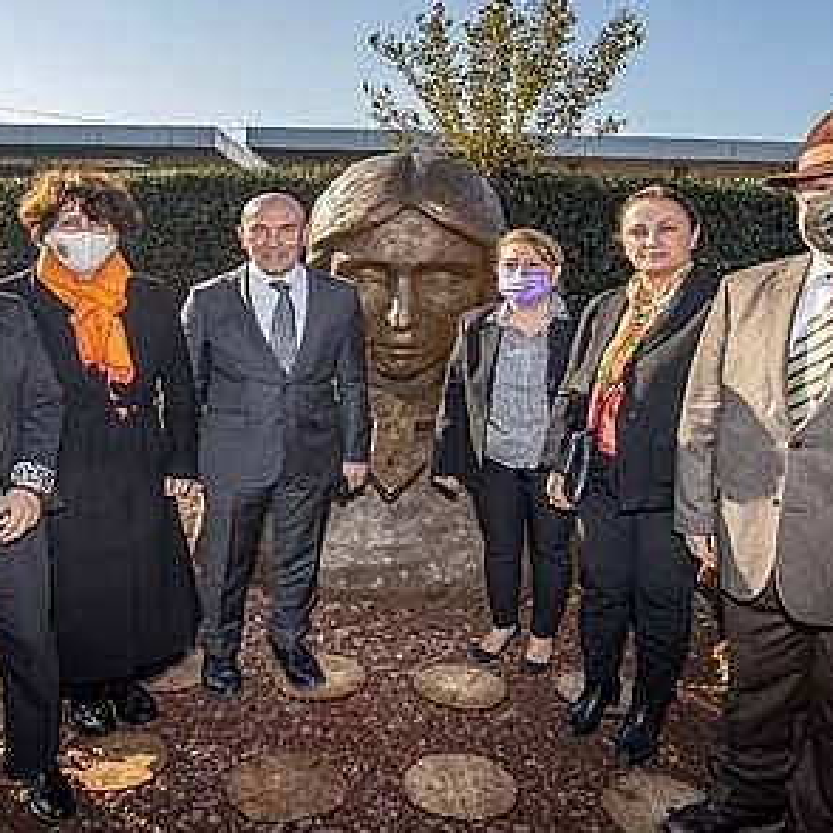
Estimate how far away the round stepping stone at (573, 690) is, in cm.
352.3
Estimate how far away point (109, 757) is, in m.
2.986
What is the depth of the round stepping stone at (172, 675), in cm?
358.0
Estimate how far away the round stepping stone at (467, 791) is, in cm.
285.7
